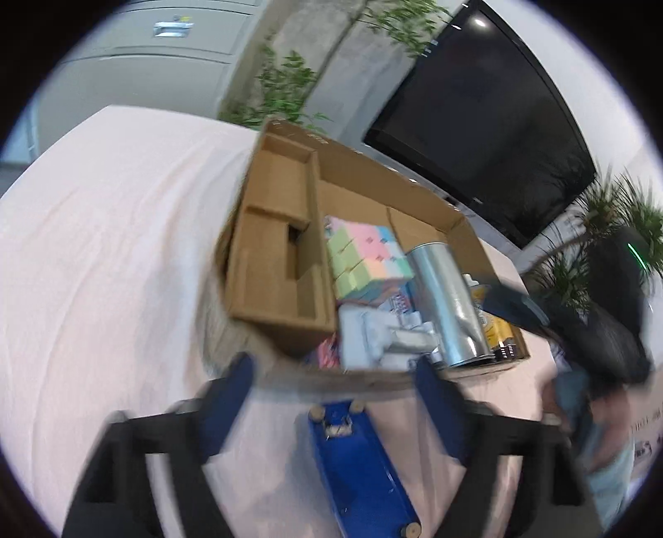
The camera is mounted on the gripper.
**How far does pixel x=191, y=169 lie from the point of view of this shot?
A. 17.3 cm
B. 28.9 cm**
B.

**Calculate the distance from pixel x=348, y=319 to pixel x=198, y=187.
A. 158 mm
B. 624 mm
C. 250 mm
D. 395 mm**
C.

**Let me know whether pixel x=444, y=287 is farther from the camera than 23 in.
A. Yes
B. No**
B.

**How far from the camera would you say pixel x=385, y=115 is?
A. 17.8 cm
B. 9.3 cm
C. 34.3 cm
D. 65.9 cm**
D.

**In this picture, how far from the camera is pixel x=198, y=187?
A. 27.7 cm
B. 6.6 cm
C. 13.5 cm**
A.

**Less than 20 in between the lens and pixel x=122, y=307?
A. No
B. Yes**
B.

